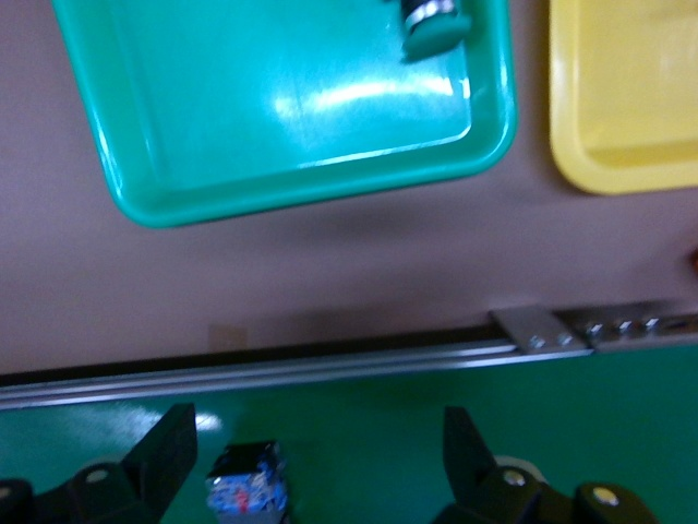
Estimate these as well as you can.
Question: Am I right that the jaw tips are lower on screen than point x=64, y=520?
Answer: no

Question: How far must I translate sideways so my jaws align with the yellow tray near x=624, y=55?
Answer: right 6.8 inches

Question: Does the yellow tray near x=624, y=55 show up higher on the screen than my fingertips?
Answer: yes

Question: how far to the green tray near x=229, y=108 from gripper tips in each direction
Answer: left 2.6 inches, up 5.8 inches, forward 4.9 inches

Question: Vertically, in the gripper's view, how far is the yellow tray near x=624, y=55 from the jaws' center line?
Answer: up 6.7 inches

